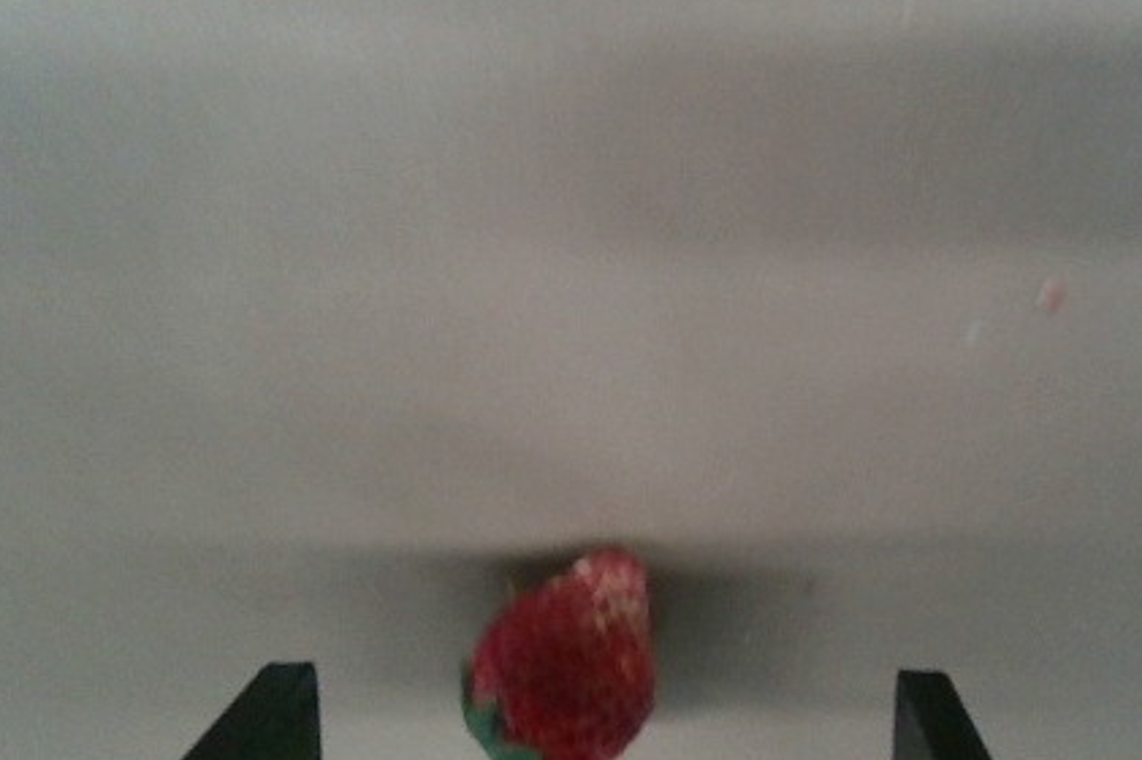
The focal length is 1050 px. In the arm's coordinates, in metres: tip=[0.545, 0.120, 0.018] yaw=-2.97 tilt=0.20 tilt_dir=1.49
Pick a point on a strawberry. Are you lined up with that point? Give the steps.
Strawberry: at (560, 677)
Where the gripper would land: (615, 695)
Offset right in the picture ~ -0.010 m
Offset up in the picture ~ 0.004 m
Picture right, in the arm's axes = (cos(yaw), sin(yaw)) = (cos(-2.97), sin(-2.97)) = (-0.985, -0.171)
Picture up, in the arm's axes = (-sin(yaw), cos(yaw)) = (0.171, -0.985)
Move = offset right * picture right + offset up * picture up = -0.010 * (-0.985, -0.171) + 0.004 * (0.171, -0.985) = (0.011, -0.002) m
Target = tip + move = (0.545, 0.120) + (0.011, -0.002) = (0.556, 0.118) m
Distance to move = sqrt(0.011**2 + (-0.002)**2) = 0.011 m
Lined up (within 0.02 m)? 0.011 < 0.02, so yes
